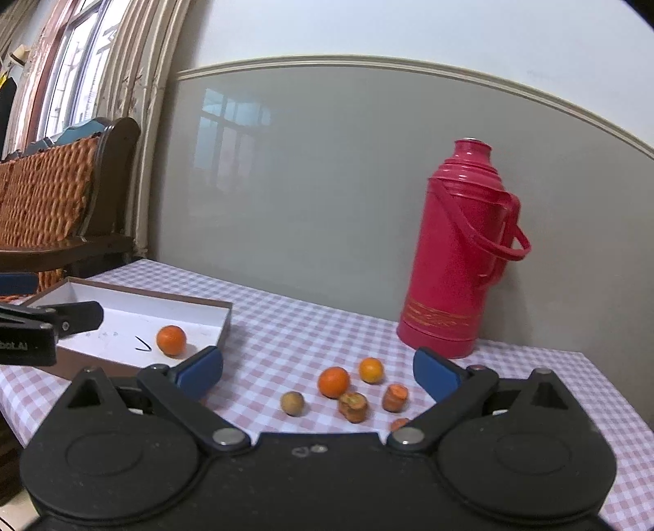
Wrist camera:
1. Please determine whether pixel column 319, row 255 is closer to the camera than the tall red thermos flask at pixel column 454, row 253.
no
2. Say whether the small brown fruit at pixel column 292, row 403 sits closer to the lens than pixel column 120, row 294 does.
yes
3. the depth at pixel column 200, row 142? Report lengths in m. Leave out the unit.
0.706
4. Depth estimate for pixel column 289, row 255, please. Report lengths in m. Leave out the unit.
0.692
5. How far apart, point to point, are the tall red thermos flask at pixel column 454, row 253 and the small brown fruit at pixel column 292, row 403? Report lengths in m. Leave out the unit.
0.326
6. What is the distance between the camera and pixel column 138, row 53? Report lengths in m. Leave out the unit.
0.624
